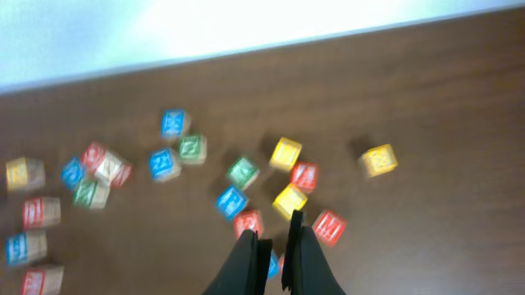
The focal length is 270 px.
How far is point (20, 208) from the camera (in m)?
0.406
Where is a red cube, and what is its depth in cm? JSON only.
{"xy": [329, 226], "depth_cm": 32.9}
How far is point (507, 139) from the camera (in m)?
0.362
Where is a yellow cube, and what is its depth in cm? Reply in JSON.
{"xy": [285, 156], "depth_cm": 35.4}
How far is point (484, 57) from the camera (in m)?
0.390
